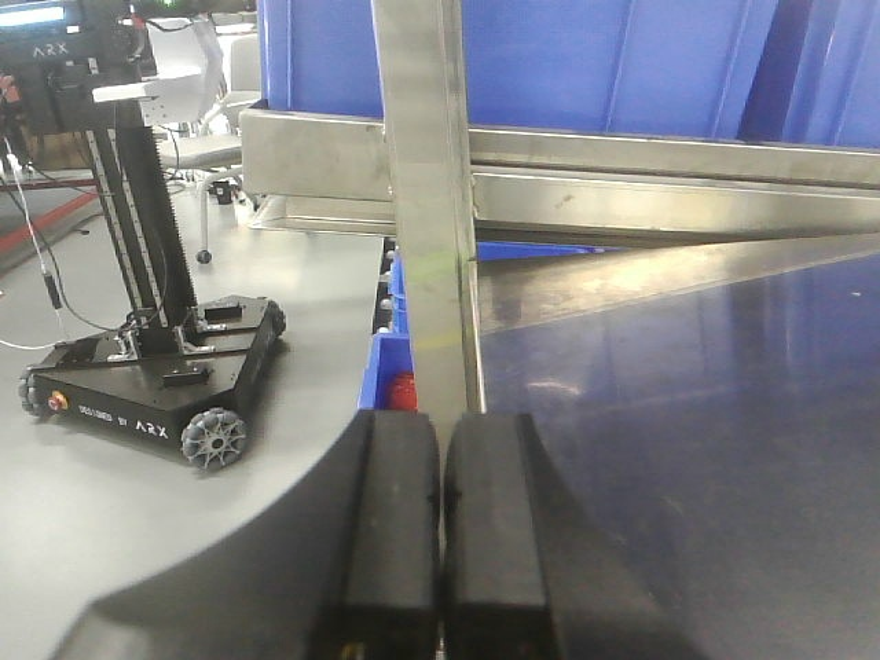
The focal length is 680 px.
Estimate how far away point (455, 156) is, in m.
0.533
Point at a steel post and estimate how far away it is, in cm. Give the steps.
Location: (429, 206)
Edge pixels: (397, 224), (473, 220)
Span in the image = √((473 − 397)² + (224 − 220)²) = 76 px
True span ≈ 6.3 cm
Depth = focal length × true span / span in the image = 680 × 6.3 / 76 = 56.4 cm
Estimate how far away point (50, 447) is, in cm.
171.5
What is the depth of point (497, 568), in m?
0.074
